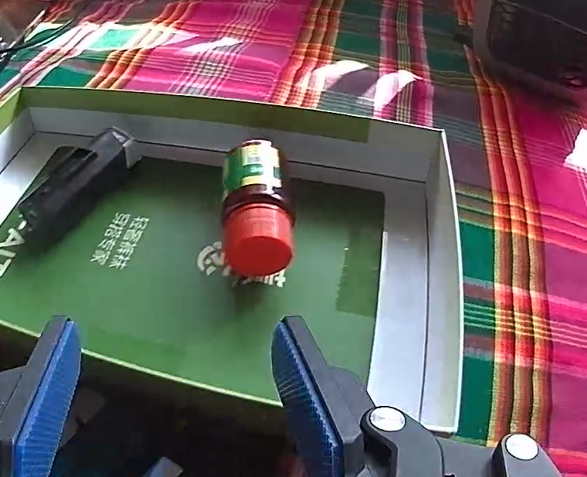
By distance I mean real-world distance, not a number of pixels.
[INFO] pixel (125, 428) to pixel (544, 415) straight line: 0.168 meters.
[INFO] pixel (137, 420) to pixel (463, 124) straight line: 0.260 meters.
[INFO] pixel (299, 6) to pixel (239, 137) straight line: 0.229 meters.
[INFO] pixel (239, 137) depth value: 0.246 meters.
